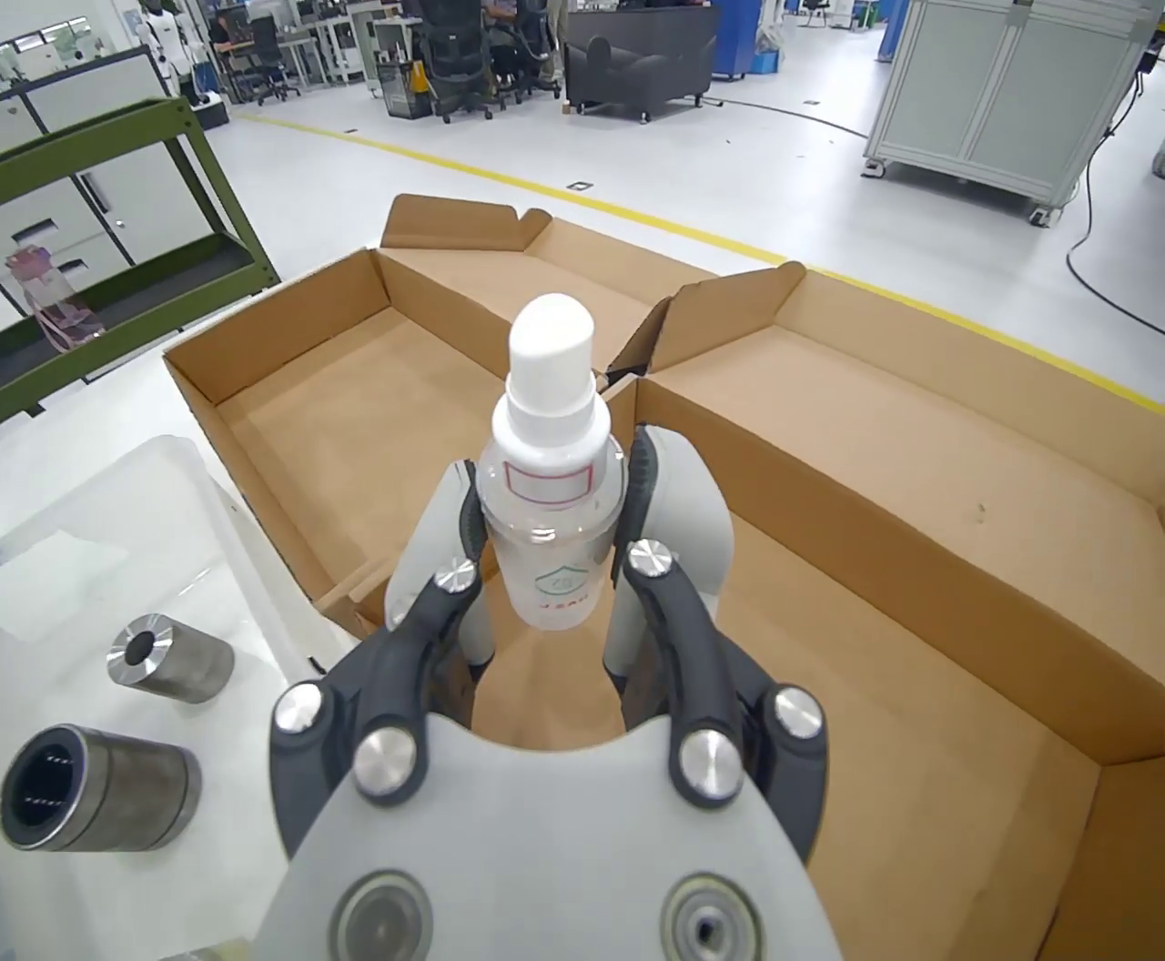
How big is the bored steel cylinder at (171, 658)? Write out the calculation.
Physical size ≈ 6.2 cm
Endpoints: (113, 642), (230, 674)
Size in pixels = √((230 − 113)² + (674 − 642)²) = 121 px
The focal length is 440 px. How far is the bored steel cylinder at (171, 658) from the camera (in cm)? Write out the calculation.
Depth = focal length × physical size ÷ size in pixels = 440 × 6.2 ÷ 121 = 22.5 cm
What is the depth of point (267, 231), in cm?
210.9
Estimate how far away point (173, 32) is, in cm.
348.2
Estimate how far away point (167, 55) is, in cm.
353.9
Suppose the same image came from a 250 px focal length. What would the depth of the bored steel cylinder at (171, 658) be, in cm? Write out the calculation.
Depth = focal length × physical size ÷ size in pixels = 250 × 6.2 ÷ 121 = 12.8 cm
